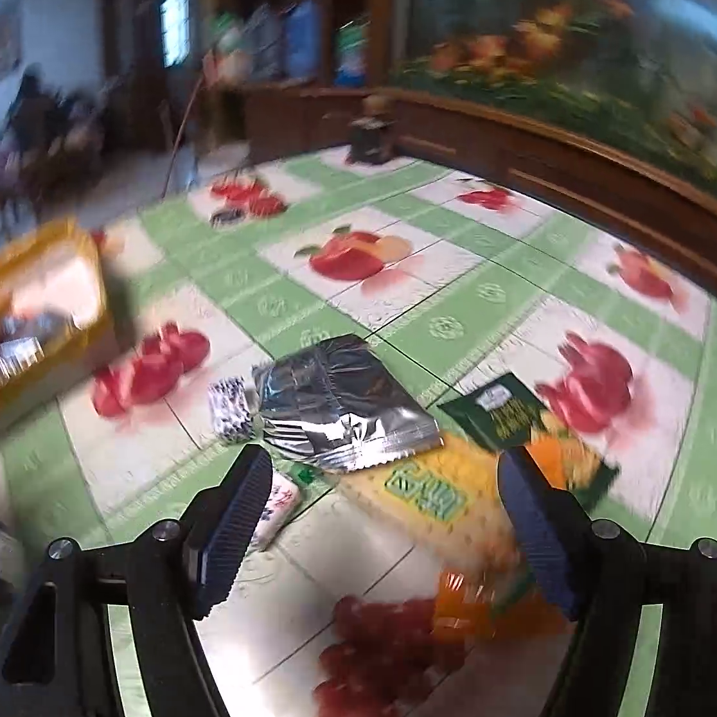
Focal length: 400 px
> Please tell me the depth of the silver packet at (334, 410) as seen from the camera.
0.167 m, roughly.
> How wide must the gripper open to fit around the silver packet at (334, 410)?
Probably around 0.067 m.
